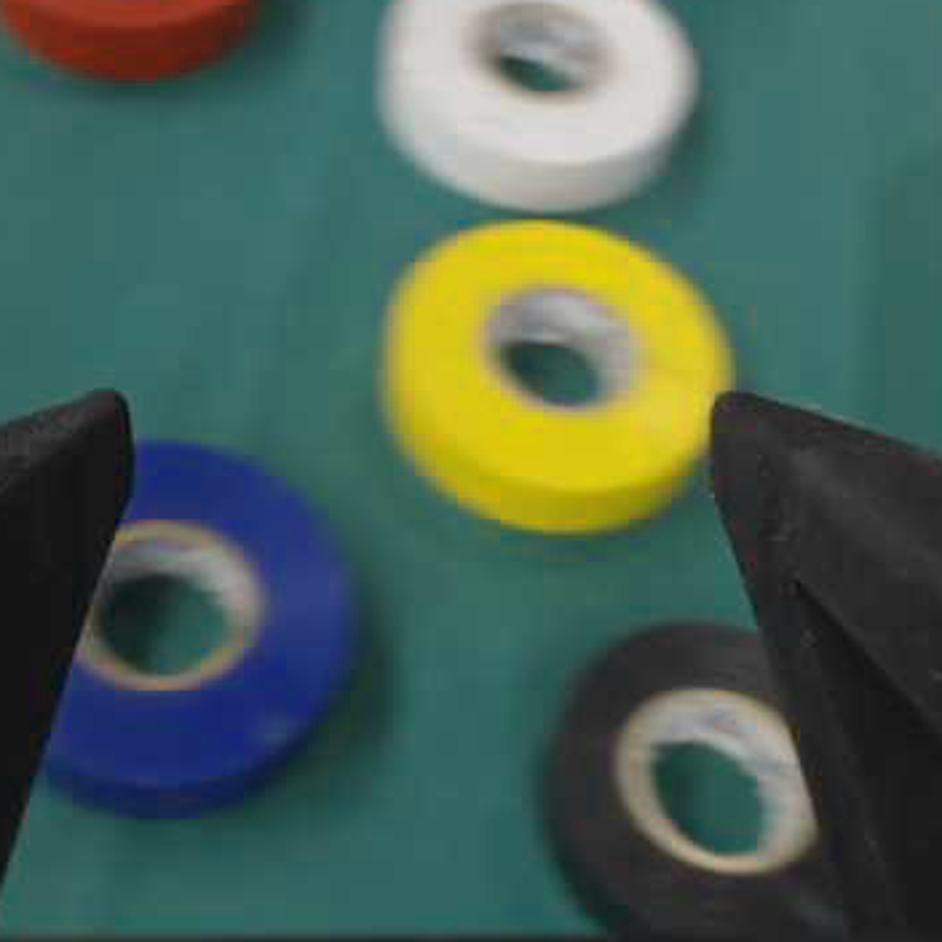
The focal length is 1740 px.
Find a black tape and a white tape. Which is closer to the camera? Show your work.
Black tape: pixel (632, 884), depth ≈ 31.7 cm
White tape: pixel (520, 145), depth ≈ 41.8 cm
Comparison: 31.7 < 41.8
Closer: black tape
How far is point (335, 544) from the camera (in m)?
0.367
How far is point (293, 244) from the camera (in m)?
0.412
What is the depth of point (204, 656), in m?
0.348
